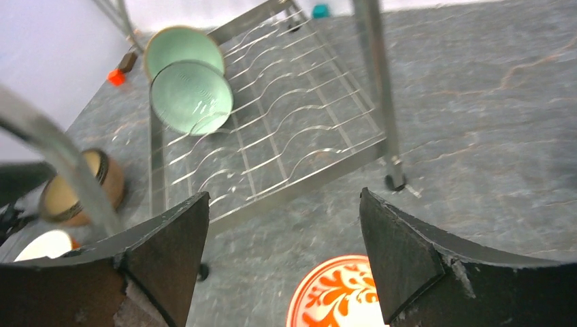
the red-orange leaf-patterned bowl located at x=335, y=300 side relative to gripper (left/right) - Right.
the brown bowl located at x=60, y=208 lateral offset from jaws - 0.330 meters to the left.
forward TCP travel left to the brown bowl located at x=60, y=208 - 0.138 meters.
